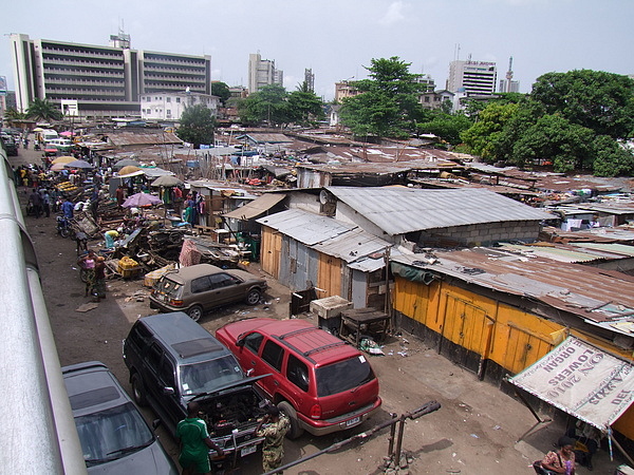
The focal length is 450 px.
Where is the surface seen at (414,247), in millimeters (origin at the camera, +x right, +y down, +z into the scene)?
(2664, 274, 12359)

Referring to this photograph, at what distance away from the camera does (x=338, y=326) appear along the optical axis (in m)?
11.6

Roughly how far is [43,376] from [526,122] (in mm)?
39473

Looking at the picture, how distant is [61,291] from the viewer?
14141 mm

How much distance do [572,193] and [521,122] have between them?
14403mm

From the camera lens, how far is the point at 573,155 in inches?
1260

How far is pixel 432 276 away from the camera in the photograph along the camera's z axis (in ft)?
35.8

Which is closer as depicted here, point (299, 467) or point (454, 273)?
point (299, 467)

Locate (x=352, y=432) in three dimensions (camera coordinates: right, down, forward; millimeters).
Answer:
(626, 3449, 8023)

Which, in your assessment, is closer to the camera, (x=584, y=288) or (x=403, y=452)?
(x=403, y=452)

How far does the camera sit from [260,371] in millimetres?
8562

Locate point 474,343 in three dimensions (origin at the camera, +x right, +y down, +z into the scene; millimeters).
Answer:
(3521, 2367, 10109)

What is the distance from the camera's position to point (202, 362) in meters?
7.72

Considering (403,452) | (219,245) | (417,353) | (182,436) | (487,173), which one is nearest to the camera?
(182,436)

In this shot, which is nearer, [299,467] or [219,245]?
[299,467]

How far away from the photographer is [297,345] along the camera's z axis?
812 cm

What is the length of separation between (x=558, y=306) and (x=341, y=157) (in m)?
23.9

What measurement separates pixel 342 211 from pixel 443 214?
3.15 m

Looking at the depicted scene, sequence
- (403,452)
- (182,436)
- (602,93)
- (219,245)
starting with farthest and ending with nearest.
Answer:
(602,93) → (219,245) → (403,452) → (182,436)

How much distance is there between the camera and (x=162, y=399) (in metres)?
7.70

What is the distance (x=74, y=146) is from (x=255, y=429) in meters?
46.1

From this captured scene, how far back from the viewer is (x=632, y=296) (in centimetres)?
915

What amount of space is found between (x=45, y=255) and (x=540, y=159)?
110ft
